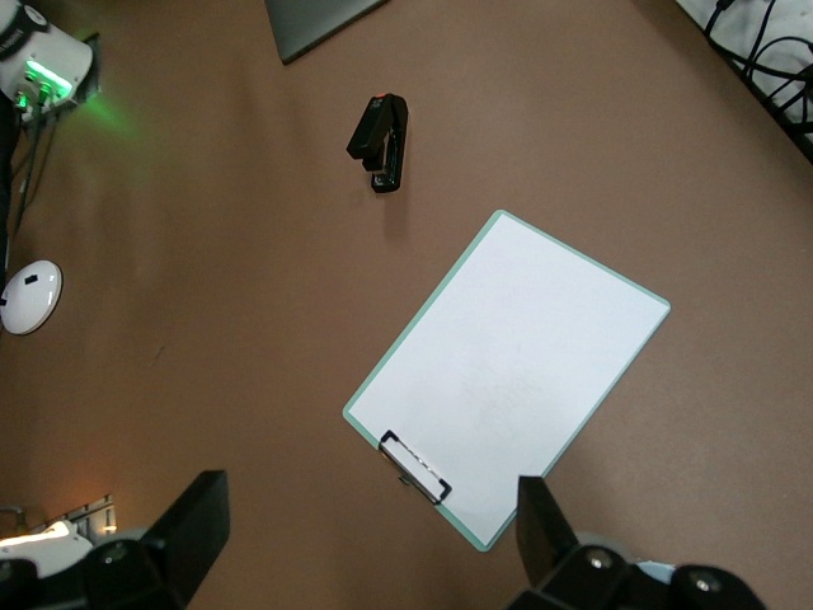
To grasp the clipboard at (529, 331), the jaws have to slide right.
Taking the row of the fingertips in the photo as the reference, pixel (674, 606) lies below it.
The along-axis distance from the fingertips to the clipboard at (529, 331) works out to 365 mm.
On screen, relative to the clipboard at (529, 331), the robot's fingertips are lower.
